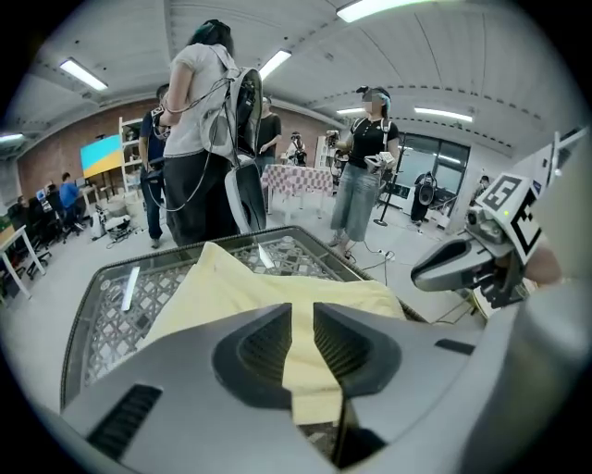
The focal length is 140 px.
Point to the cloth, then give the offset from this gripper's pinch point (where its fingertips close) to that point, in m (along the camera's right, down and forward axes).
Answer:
[240, 287], offset (-0.101, 0.030, 0.102)

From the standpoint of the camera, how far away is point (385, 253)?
1.652 m

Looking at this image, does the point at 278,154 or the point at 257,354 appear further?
the point at 278,154

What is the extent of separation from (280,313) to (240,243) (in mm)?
302

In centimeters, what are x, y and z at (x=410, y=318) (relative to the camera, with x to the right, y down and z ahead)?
(21.3, 15.8, 20.2)

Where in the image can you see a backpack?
[208, 139]

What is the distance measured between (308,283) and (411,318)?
8.47 inches

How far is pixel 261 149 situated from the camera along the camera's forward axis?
1.844m

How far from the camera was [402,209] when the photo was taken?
3.664m

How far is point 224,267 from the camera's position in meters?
0.246

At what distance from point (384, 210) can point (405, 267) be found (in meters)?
1.380

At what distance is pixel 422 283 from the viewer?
0.454 ft

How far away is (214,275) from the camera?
0.751 feet

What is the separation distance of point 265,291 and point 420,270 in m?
0.237

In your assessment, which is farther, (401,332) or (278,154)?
(278,154)

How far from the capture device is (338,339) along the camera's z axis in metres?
0.078

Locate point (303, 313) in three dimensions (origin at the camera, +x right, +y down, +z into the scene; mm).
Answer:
(8, 110, 184)

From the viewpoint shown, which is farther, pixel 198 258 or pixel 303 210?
pixel 303 210

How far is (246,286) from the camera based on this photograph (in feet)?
0.702
